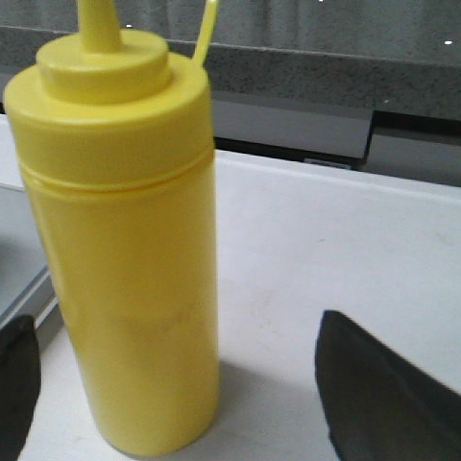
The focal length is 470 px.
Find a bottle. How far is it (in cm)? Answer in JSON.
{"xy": [109, 117], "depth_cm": 12.0}
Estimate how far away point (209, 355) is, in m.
0.19
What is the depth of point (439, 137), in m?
0.37
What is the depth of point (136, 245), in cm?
14.0
